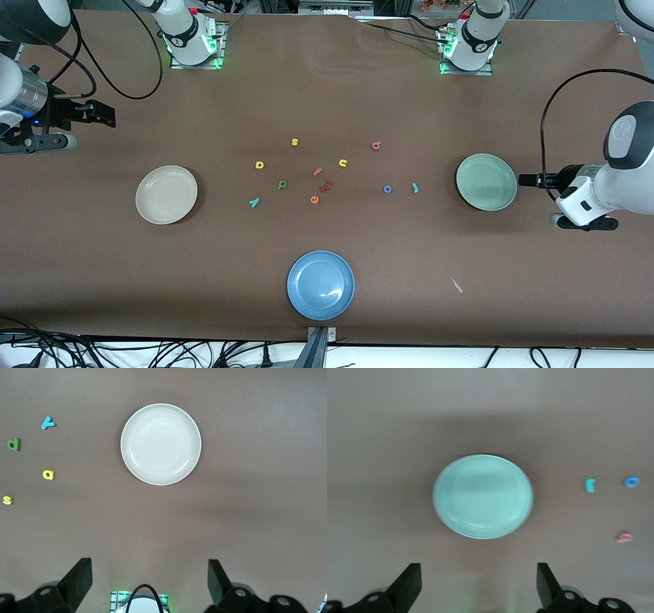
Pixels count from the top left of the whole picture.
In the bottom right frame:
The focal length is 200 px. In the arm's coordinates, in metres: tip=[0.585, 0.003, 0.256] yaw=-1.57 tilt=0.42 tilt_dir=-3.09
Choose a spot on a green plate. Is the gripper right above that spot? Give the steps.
Green plate: at (482, 496)
Going straight down, the gripper lands at: (482, 460)
Offset right in the picture ≈ -0.003 m
Offset up in the picture ≈ -0.080 m
Picture right, in the arm's axes = (cos(yaw), sin(yaw)) = (cos(-1.57), sin(-1.57)) = (0.001, -1.000)
Picture up, in the arm's axes = (-sin(yaw), cos(yaw)) = (1.000, 0.001)
Move = offset right × picture right + offset up × picture up = -0.003 × (0.001, -1.000) + (-0.080) × (1.000, 0.001) = (-0.080, 0.003) m
New position = tip + move = (0.585, 0.003) + (-0.080, 0.003) = (0.505, 0.006) m
Distance to move = √((-0.080)² + 0.003²) = 0.080 m
Lined up (within 0.02 m)? 0.080 ≥ 0.02, so no
